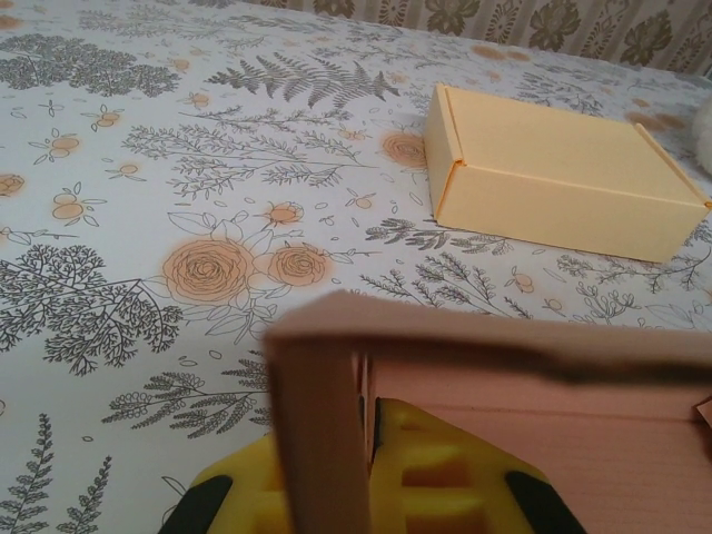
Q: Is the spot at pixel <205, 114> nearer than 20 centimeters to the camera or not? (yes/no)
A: no
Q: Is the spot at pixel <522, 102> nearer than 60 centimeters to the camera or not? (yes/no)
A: yes
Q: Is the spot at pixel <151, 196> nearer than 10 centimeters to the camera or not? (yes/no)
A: no
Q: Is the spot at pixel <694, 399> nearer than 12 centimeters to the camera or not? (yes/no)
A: no
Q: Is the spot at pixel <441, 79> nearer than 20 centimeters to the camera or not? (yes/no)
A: no
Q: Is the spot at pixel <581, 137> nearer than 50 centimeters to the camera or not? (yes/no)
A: yes
